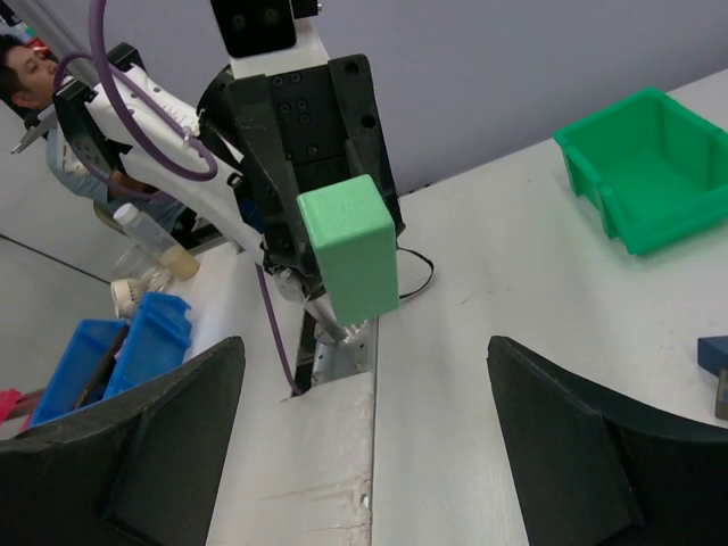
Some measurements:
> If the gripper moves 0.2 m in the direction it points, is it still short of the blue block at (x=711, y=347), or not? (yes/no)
No.
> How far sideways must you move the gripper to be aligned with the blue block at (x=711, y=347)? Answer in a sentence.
The sideways correction needed to align the end effector with the blue block at (x=711, y=347) is 26.0 cm to the right.
